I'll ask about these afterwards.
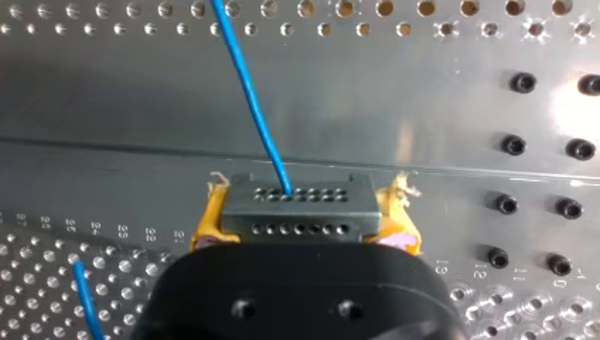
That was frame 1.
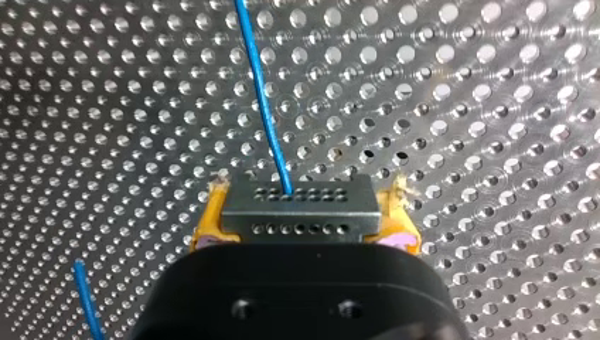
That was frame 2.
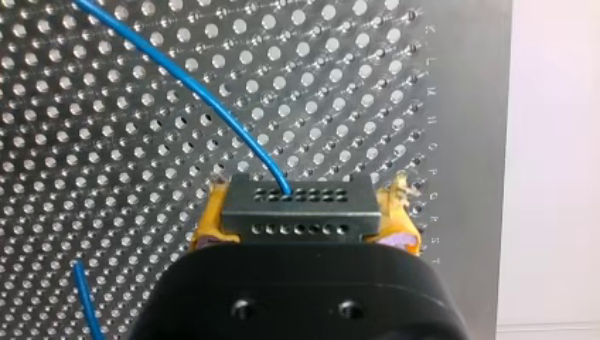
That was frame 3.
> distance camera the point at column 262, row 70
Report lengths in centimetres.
30.1 cm
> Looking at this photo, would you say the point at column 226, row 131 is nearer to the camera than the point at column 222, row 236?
No
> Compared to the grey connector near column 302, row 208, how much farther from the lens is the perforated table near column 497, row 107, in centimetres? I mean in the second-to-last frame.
11.2 cm
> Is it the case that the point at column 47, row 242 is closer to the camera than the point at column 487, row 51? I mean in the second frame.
No
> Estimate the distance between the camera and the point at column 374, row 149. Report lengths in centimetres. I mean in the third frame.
31.3 cm
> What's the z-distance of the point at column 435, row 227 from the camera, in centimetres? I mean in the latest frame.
33.4 cm
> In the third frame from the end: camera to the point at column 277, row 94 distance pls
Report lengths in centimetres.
23.4 cm
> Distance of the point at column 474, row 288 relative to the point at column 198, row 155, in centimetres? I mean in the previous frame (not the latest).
20.4 cm
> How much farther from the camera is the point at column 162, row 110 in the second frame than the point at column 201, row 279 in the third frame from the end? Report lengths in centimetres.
21.4 cm
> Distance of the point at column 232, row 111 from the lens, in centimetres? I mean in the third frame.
31.3 cm
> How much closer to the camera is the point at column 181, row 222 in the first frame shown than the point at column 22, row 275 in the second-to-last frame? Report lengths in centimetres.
15.8 cm
